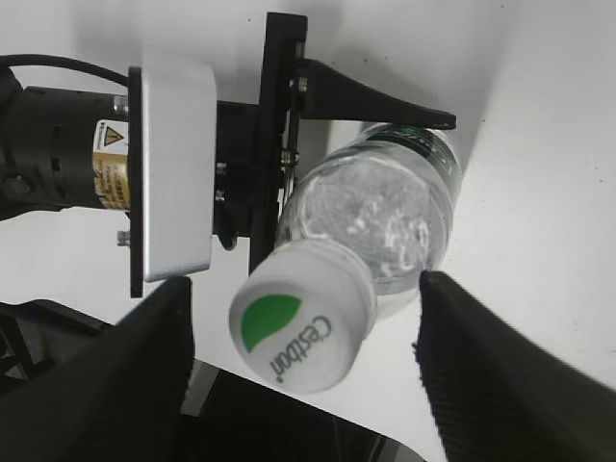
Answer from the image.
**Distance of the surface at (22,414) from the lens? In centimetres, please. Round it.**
Its depth is about 7 centimetres.

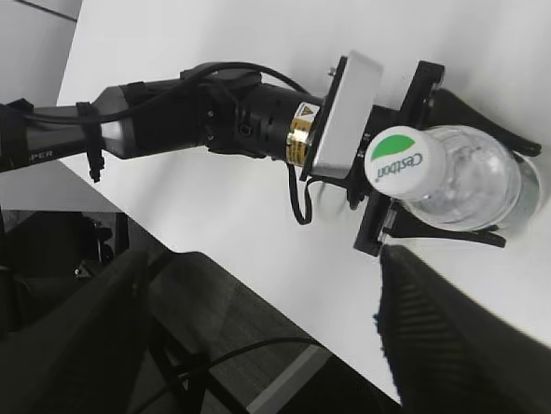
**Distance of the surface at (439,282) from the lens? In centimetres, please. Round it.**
Its depth is about 10 centimetres.

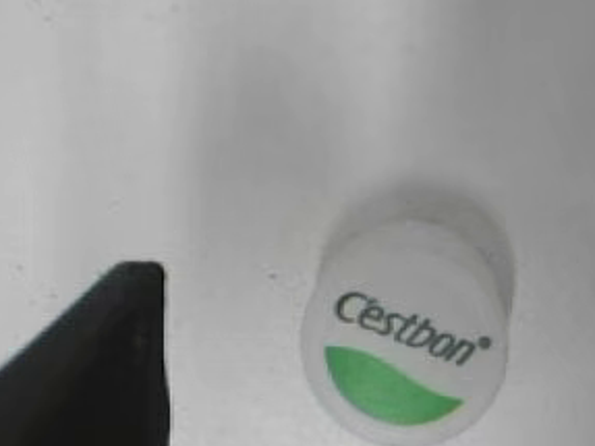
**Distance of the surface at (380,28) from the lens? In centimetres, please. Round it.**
Its depth is about 15 centimetres.

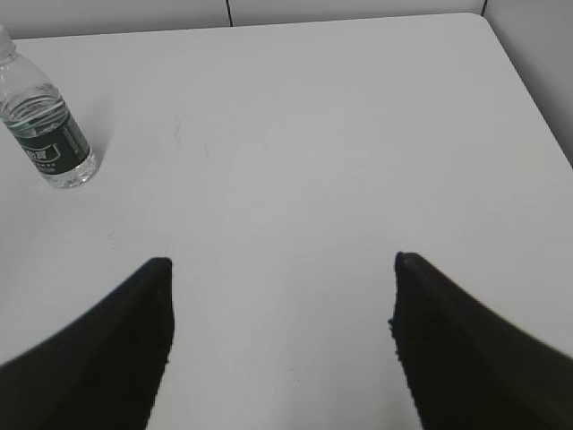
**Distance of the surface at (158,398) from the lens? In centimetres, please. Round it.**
Its depth is about 34 centimetres.

